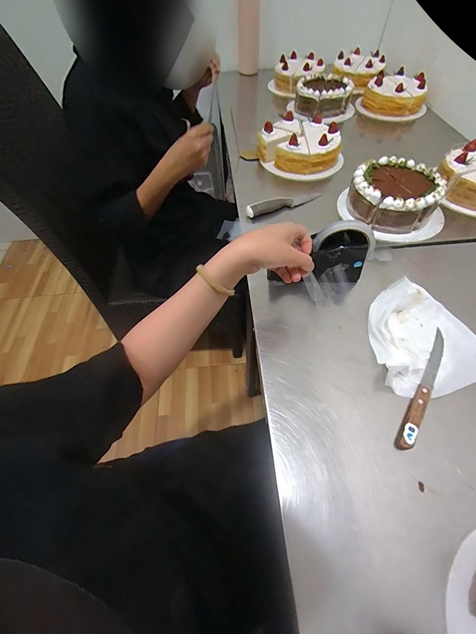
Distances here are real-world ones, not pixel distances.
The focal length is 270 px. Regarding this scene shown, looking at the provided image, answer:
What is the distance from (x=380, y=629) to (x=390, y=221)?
571 millimetres

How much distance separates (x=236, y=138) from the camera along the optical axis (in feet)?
3.888

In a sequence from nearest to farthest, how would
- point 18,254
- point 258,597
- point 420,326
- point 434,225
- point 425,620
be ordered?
point 425,620 < point 258,597 < point 420,326 < point 434,225 < point 18,254

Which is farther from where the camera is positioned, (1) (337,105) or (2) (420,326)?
(1) (337,105)

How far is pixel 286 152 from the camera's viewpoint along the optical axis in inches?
24.53

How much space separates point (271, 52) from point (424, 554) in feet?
4.501

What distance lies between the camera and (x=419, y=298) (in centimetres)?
41.1

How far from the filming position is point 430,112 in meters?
0.800

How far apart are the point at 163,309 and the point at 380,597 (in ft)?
1.258

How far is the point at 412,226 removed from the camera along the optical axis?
1.699 feet

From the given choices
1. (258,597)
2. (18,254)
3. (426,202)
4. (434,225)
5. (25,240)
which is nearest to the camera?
(258,597)

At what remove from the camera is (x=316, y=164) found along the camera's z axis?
0.628 metres

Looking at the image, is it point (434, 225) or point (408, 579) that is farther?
point (434, 225)

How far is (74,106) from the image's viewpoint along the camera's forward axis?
0.510 m

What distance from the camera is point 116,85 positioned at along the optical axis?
0.542 m

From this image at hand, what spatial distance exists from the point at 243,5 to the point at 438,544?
53.26 inches

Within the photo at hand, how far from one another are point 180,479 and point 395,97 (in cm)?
107.3

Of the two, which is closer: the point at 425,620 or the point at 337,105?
the point at 425,620

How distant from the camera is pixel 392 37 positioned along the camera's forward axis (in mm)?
965

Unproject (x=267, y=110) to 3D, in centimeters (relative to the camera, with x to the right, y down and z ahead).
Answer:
(12.0, -84.7, 110.7)

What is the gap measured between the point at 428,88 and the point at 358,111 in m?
0.179

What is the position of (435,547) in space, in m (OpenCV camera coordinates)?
(0.205, 0.239, 0.280)

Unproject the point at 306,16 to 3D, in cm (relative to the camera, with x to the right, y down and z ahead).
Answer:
(22.7, -99.5, 89.5)
